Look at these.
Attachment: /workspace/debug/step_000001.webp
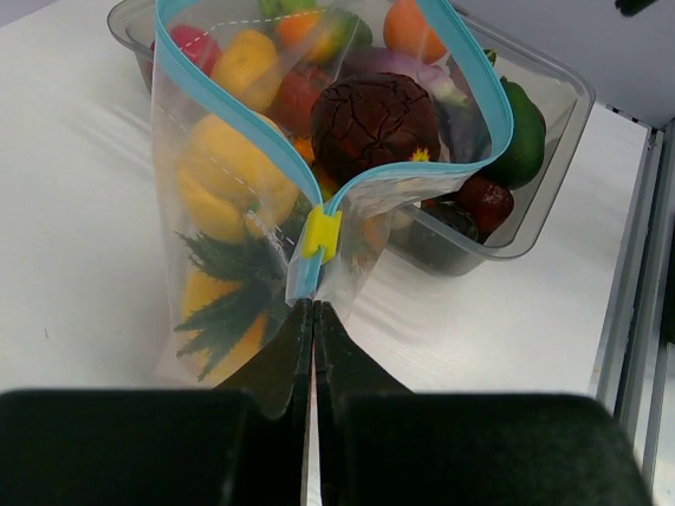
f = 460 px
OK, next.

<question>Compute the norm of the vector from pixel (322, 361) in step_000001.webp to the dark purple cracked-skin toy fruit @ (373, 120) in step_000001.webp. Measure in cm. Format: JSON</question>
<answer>{"answer_cm": 15.5}</answer>
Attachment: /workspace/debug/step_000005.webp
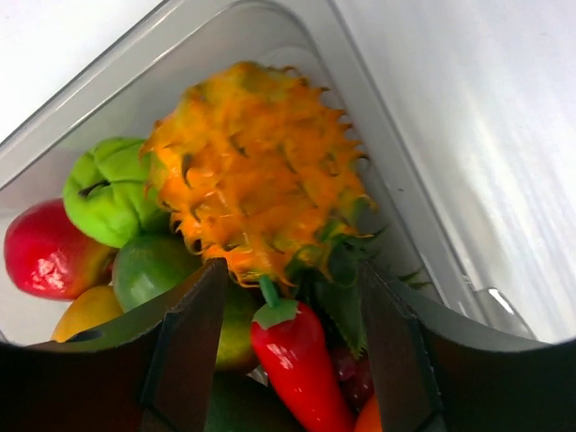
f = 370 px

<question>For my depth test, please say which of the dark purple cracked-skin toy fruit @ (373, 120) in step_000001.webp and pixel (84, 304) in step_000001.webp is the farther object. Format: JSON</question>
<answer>{"answer": "pixel (84, 304) in step_000001.webp"}</answer>
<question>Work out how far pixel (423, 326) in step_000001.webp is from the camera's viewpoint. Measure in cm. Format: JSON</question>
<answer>{"answer_cm": 40.2}</answer>
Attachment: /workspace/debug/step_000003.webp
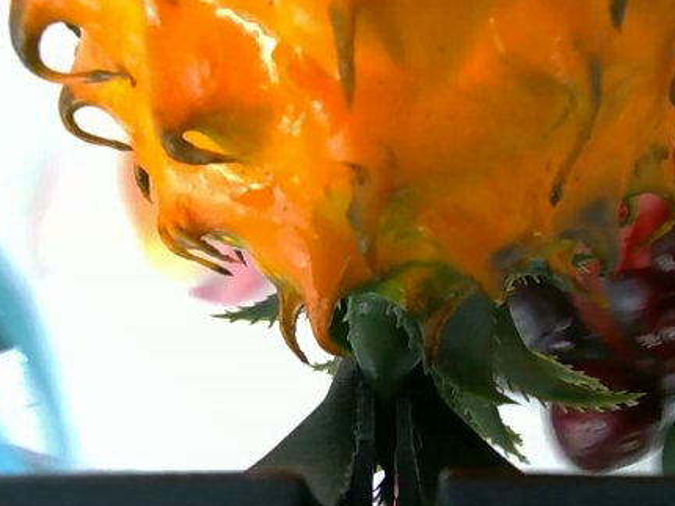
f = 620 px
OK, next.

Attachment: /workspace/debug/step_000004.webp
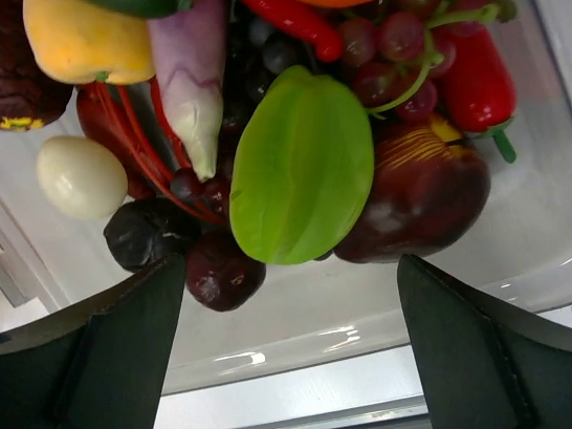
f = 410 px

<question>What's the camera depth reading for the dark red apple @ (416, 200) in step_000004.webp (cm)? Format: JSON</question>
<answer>{"answer_cm": 17.6}</answer>
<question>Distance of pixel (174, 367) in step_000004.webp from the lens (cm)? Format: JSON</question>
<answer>{"answer_cm": 25.1}</answer>
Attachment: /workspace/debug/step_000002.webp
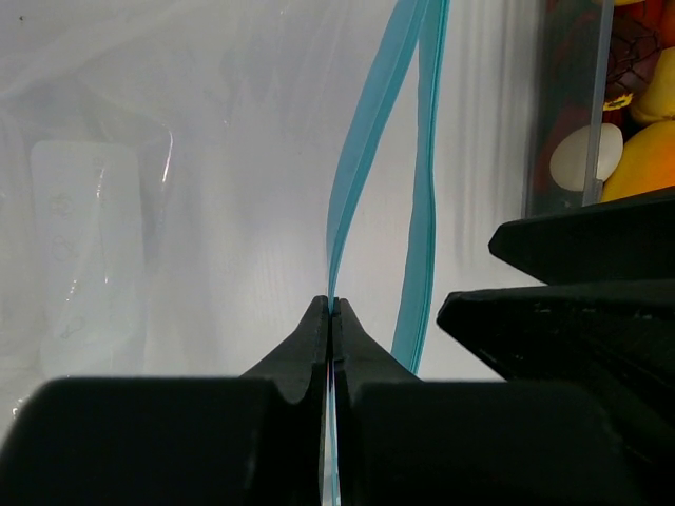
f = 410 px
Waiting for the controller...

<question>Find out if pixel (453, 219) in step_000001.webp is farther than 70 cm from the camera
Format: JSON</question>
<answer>{"answer": false}</answer>
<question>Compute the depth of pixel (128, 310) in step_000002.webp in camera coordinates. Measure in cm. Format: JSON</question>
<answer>{"answer_cm": 28.1}</answer>
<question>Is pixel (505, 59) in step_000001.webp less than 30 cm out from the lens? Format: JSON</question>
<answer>{"answer": false}</answer>
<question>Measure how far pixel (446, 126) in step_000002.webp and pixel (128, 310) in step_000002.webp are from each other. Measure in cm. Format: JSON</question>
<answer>{"answer_cm": 28.7}</answer>
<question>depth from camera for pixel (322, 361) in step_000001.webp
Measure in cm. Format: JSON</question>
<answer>{"answer_cm": 9.5}</answer>
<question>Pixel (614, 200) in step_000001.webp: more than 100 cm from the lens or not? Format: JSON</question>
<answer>{"answer": false}</answer>
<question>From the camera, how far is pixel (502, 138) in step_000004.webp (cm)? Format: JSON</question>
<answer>{"answer_cm": 18.9}</answer>
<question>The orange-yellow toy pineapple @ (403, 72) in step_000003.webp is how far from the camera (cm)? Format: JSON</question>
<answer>{"answer_cm": 8.0}</answer>
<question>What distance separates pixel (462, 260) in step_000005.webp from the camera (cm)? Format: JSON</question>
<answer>{"answer_cm": 23.4}</answer>
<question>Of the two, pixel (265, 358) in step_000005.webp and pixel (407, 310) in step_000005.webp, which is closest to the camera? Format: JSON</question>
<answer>{"answer": "pixel (407, 310) in step_000005.webp"}</answer>
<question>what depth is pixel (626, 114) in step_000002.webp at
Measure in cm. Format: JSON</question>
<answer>{"answer_cm": 36.3}</answer>
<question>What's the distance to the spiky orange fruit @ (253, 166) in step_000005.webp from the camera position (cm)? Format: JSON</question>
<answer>{"answer_cm": 14.7}</answer>
